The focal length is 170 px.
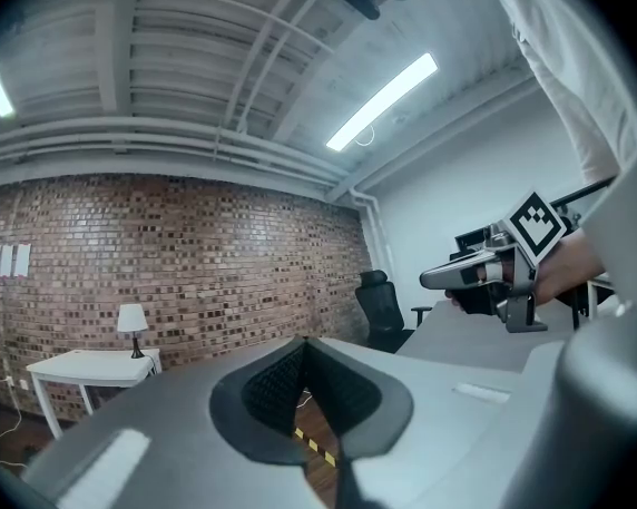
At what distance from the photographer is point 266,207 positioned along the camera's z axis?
184.9 cm

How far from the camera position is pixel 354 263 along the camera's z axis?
2.613m

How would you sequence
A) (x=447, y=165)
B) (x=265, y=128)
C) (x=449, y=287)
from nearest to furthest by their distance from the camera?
1. (x=449, y=287)
2. (x=265, y=128)
3. (x=447, y=165)

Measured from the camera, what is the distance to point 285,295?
173.1cm

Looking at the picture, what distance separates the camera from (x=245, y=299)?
1447 mm

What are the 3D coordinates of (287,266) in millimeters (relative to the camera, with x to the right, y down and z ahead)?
(-341, 138, 1837)

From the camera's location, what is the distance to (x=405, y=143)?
1.618m

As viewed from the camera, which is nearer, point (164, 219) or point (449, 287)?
point (449, 287)

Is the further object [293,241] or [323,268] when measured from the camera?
[323,268]

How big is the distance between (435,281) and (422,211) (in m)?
2.467

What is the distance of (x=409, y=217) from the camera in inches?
91.17

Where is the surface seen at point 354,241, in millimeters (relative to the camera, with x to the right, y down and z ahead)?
(605, -223, 2767)

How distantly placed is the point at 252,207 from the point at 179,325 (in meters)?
1.362

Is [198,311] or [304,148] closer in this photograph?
[198,311]

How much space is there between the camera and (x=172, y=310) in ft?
3.336

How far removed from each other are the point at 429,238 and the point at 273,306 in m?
2.188

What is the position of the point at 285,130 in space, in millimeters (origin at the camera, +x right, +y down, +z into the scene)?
(-318, -1280, 1461)

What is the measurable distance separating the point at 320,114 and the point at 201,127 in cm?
128.2

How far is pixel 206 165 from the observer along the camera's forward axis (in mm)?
1456

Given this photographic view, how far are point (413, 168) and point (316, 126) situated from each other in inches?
60.60

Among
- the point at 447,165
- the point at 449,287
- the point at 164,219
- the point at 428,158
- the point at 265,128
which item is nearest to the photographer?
the point at 449,287

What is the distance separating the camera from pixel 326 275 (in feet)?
7.154

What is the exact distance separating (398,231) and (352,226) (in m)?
0.757
